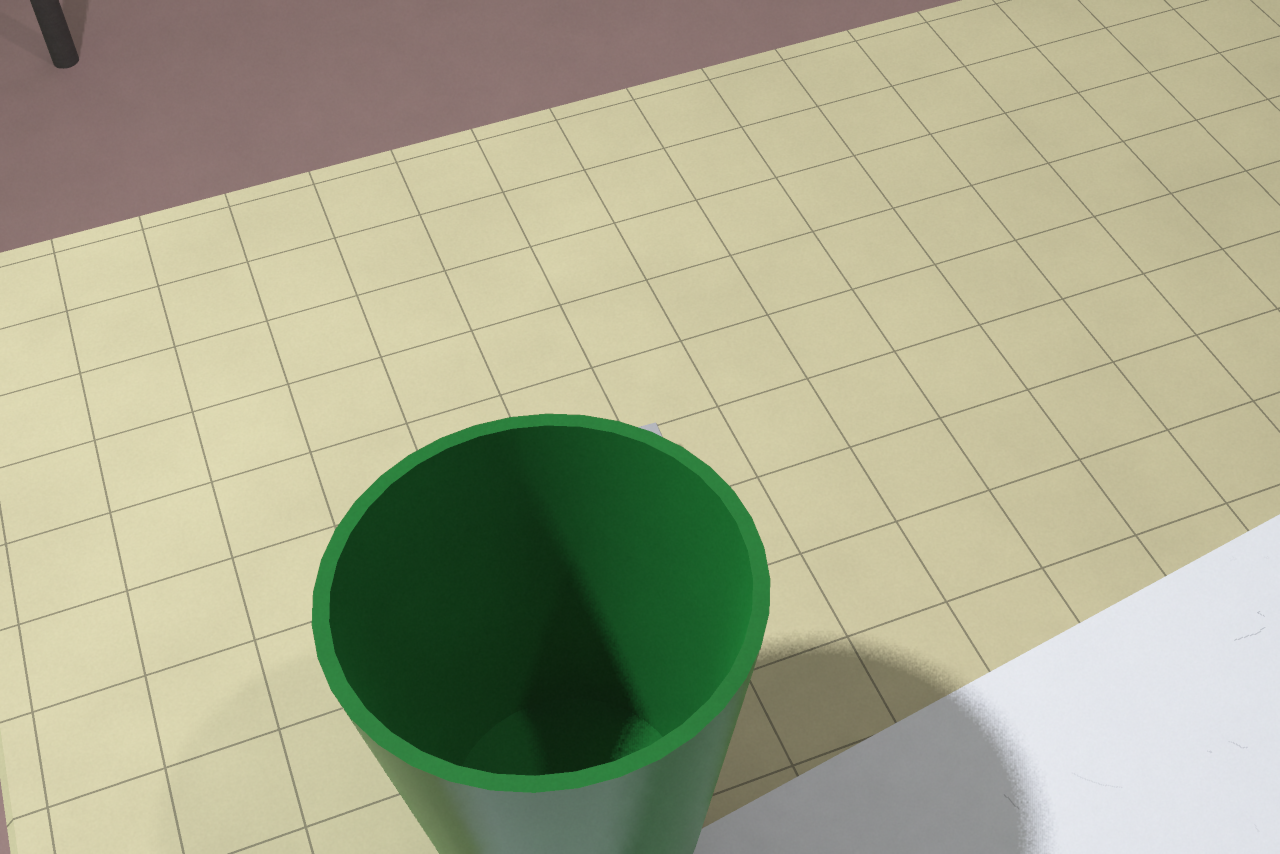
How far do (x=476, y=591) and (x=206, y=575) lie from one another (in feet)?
0.31

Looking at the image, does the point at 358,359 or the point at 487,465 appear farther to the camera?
the point at 358,359

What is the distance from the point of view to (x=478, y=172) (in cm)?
48.1

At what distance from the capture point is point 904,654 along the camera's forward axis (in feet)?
1.20

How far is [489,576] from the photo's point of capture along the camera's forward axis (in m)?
0.33

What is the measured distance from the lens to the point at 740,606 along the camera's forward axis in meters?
0.29

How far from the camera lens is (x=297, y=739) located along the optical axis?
0.36 meters

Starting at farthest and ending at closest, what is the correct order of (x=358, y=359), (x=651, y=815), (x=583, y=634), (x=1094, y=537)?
1. (x=358, y=359)
2. (x=1094, y=537)
3. (x=583, y=634)
4. (x=651, y=815)

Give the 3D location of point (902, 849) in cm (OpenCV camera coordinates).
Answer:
(5.4, 8.7, 33.4)

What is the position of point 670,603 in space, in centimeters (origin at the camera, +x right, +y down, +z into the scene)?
(0.6, 3.5, 32.2)

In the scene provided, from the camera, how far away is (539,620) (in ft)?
1.11

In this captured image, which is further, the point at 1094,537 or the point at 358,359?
the point at 358,359

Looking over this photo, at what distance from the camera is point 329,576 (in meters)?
0.28

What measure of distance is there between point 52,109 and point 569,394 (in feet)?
4.80

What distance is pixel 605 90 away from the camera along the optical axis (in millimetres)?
1707

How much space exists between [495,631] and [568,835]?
7.1 centimetres

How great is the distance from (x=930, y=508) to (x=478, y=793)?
17.1 cm
